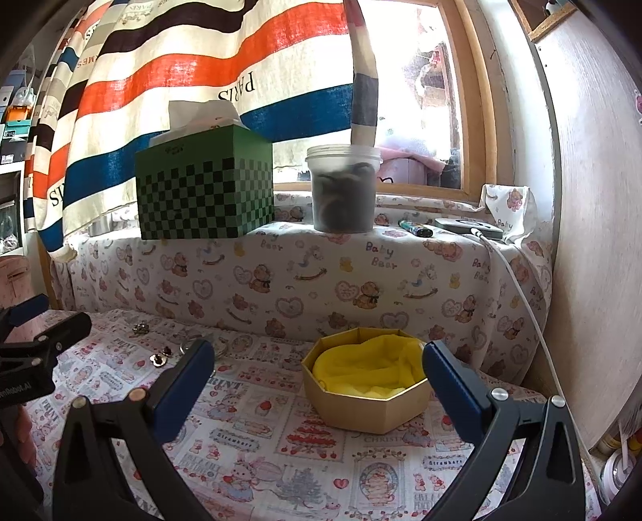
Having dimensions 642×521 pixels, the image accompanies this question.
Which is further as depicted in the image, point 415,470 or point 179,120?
point 179,120

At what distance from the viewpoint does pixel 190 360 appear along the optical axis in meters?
0.08

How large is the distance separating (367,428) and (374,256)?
0.17 metres

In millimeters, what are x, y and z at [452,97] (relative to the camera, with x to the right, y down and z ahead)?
(264, -343, 345)

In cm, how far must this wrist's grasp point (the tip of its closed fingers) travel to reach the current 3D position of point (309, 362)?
11.1

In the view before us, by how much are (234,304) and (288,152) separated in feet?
0.77

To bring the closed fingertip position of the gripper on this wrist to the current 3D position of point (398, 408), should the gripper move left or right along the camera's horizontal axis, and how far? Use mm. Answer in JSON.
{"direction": "right", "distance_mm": 59}

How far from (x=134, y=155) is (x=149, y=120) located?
0.195ft

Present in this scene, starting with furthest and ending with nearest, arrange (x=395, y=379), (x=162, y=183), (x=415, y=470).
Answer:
(x=162, y=183)
(x=395, y=379)
(x=415, y=470)

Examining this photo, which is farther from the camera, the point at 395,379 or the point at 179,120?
the point at 179,120

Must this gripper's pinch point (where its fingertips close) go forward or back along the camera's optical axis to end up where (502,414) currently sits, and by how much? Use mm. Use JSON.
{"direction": "back", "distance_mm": 81}

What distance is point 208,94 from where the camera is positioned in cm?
32.1

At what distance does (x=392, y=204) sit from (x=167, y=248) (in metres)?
0.34

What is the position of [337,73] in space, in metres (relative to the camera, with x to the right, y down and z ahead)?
(0.021, -0.239, 0.226)

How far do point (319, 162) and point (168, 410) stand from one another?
0.885 ft

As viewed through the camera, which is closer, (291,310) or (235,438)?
(235,438)

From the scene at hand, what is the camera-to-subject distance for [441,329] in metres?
0.28

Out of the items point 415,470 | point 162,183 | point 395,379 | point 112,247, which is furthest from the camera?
point 112,247

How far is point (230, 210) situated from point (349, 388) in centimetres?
22.0

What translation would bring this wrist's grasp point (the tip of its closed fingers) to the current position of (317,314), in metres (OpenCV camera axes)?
(-0.004, 0.018, 0.172)

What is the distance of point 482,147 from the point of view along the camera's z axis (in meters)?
0.33

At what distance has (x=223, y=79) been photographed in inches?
12.68

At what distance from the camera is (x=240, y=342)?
0.997ft

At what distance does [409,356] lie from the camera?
213mm

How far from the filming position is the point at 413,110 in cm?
38.7

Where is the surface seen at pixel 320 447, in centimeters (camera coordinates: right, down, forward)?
(0.1, 14.0, 15.8)

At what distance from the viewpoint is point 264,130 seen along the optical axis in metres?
0.33
